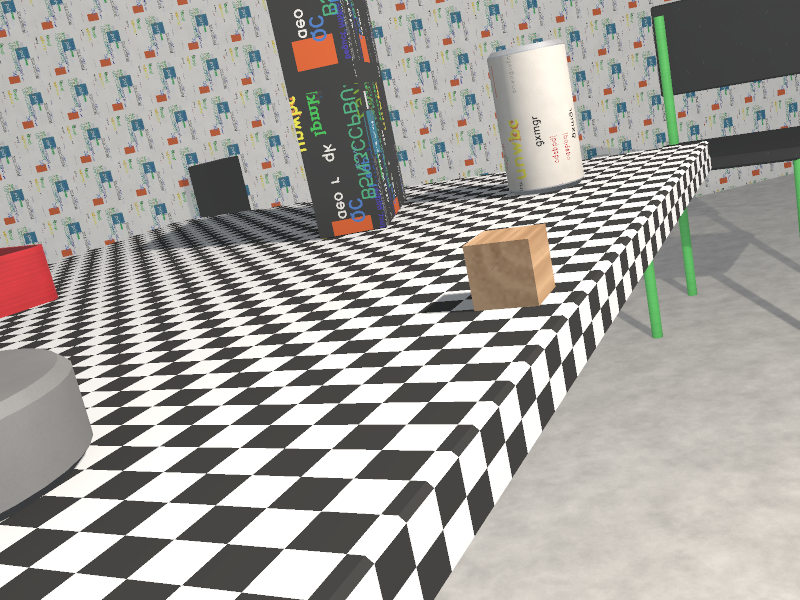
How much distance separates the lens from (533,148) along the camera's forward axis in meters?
0.692

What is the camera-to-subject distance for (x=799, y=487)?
4.495 feet

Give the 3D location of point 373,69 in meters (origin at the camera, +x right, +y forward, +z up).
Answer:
(-0.025, 0.769, 0.214)

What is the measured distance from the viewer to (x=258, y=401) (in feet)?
1.050

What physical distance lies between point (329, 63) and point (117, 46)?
303.1 cm

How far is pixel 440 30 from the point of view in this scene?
11.893 feet

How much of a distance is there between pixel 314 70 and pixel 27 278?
28.2cm

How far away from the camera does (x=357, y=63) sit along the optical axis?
2.236 ft

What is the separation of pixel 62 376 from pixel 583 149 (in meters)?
3.783

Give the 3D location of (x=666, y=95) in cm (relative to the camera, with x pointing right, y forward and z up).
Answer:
(76.3, 236.9, 58.6)

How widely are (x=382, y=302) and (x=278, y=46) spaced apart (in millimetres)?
318

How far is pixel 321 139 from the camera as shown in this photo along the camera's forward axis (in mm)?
679

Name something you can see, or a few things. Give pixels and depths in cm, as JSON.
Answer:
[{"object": "can", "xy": [536, 117], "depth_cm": 68.4}]

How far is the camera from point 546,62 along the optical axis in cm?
67.5

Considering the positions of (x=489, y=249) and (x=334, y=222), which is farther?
(x=334, y=222)

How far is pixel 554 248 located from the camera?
48.0cm

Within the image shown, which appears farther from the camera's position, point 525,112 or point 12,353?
point 525,112

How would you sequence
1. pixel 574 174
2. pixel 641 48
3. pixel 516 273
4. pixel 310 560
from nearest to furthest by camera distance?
1. pixel 310 560
2. pixel 516 273
3. pixel 574 174
4. pixel 641 48
